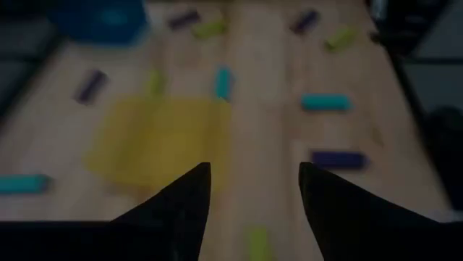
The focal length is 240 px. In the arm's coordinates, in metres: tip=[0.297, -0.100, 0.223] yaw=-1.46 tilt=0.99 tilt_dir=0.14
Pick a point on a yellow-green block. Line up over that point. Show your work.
Yellow-green block: at (259, 243)
Going straight down, the gripper lands at: (248, 256)
Error right in the image ≈ 0.013 m
Error up in the image ≈ 0.013 m
Image right, in the arm's axes = (cos(yaw), sin(yaw)) = (cos(-1.46), sin(-1.46)) = (0.111, -0.994)
Image up, in the arm's axes = (-sin(yaw), cos(yaw)) = (0.994, 0.111)
Move = error right × image right + error up × image up = 0.013 × (0.111, -0.994) + 0.013 × (0.994, 0.111) = (0.014, -0.011) m
Target = tip + move = (0.297, -0.100) + (0.014, -0.011) = (0.311, -0.111) m
Length of the move = √(0.014² + (-0.011)²) = 0.018 m
Lined up already (within 0.02 m)? 0.018 < 0.02, so yes
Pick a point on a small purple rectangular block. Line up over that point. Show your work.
Small purple rectangular block: at (328, 159)
Going straight down, the gripper lands at: (248, 256)
Error right in the image ≈ 0.120 m
Error up in the image ≈ 0.120 m
Image right, in the arm's axes = (cos(yaw), sin(yaw)) = (cos(-1.46), sin(-1.46)) = (0.111, -0.994)
Image up, in the arm's axes = (-sin(yaw), cos(yaw)) = (0.994, 0.111)
Move = error right × image right + error up × image up = 0.120 × (0.111, -0.994) + 0.120 × (0.994, 0.111) = (0.133, -0.106) m
Target = tip + move = (0.297, -0.100) + (0.133, -0.106) = (0.430, -0.206) m
Length of the move = √(0.133² + (-0.106)²) = 0.170 m
Lined up already (within 0.02 m)? 0.170 ≥ 0.02, so no
